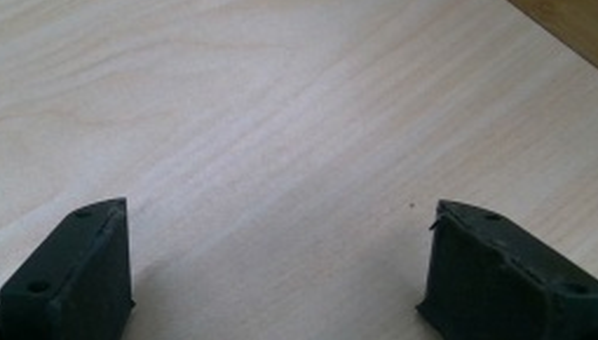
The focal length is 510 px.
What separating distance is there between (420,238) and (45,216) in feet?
0.277

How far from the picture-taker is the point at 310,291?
0.107 meters

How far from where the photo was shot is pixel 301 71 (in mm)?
138

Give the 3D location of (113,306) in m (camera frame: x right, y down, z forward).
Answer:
(-0.030, 0.022, 0.078)

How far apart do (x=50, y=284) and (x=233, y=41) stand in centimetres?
9.6

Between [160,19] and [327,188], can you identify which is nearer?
[327,188]

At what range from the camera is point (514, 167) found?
0.419 feet

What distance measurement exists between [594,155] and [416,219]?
4.9 centimetres

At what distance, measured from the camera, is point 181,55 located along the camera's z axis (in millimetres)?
137

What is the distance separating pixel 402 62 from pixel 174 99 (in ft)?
0.200

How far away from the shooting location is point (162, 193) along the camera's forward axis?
11.5cm

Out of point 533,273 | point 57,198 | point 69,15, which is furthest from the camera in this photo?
point 69,15

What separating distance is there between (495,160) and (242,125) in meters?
0.061

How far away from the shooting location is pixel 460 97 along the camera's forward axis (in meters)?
0.138

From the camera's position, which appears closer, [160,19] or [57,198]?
[57,198]

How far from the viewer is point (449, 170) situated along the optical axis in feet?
0.413

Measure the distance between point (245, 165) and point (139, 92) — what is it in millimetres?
35

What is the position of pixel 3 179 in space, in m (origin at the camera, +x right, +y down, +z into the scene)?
(-0.070, 0.002, 0.113)

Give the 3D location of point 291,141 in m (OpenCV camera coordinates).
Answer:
(-0.002, -0.007, 0.126)

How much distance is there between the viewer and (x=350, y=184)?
121 mm

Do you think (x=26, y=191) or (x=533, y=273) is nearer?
(x=533, y=273)

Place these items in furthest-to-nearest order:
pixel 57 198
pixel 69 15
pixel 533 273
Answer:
pixel 69 15 > pixel 57 198 > pixel 533 273

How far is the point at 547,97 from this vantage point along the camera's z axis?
0.140 metres
